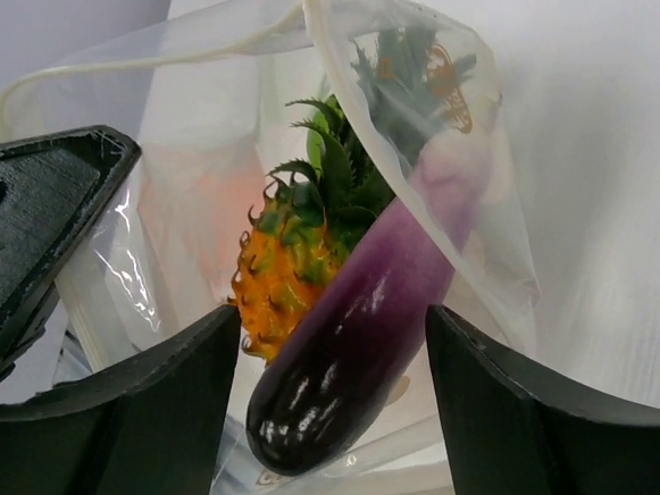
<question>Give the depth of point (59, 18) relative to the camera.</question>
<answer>59.2 cm</answer>
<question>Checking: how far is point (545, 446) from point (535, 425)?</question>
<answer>0.4 cm</answer>
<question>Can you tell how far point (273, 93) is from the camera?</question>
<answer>43.6 cm</answer>
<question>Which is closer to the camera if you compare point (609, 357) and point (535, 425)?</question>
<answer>Point (535, 425)</answer>
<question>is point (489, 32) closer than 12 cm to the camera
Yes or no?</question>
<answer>No</answer>
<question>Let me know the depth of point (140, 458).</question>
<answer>7.7 cm</answer>
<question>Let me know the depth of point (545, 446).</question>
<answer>6.2 cm</answer>
